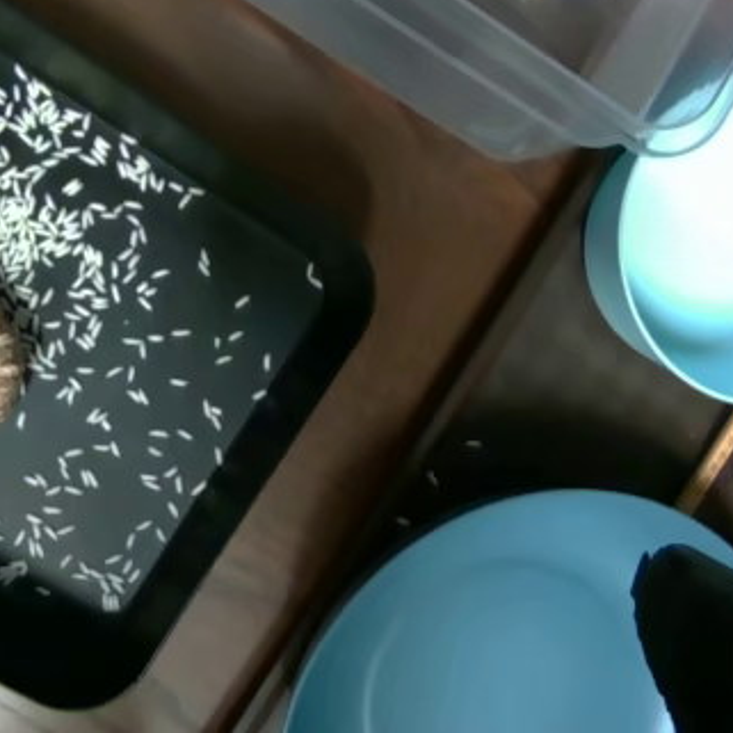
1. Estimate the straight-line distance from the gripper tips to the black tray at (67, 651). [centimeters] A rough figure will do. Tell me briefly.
21cm in a straight line.
